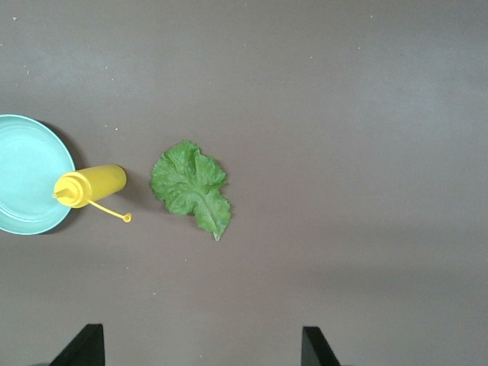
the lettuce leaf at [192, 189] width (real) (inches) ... 4.2
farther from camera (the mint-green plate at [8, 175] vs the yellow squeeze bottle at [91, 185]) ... mint-green plate
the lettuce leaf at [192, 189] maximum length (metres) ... 0.154
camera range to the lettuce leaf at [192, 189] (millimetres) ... 554
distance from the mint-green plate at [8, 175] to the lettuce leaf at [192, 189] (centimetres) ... 31.9
